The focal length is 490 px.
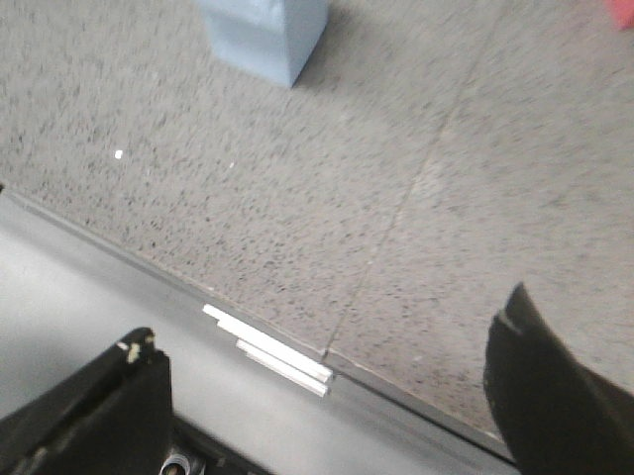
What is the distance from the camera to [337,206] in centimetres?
30.2

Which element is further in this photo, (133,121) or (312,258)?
(133,121)

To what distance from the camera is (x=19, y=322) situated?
44.52 inches

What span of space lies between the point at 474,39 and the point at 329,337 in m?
0.234

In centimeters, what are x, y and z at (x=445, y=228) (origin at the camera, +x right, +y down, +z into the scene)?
(8.0, 0.1, 29.6)

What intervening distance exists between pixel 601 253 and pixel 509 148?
0.083 metres

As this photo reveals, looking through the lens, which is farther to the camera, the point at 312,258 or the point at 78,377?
the point at 312,258

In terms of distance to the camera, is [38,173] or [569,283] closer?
[569,283]

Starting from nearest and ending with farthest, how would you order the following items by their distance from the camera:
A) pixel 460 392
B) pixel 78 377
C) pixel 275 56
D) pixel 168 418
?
pixel 78 377 < pixel 168 418 < pixel 460 392 < pixel 275 56

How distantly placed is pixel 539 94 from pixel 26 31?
14.28 inches

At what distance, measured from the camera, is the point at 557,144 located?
317 mm

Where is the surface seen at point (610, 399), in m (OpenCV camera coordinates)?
(0.045, 0.026, 0.074)

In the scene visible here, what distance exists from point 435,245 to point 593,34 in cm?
20.3

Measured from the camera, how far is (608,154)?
31.4cm

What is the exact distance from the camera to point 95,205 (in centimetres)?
30.3

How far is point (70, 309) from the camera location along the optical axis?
1.125 meters

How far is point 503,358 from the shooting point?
0.096 meters

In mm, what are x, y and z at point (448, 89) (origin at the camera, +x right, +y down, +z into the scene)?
(91, -93, 334)

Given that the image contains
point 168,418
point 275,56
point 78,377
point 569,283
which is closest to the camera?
point 78,377

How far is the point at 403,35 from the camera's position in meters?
0.350

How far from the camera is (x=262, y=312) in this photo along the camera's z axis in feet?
0.911

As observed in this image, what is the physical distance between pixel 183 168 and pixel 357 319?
14.4 centimetres

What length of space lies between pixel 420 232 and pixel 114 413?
237 mm
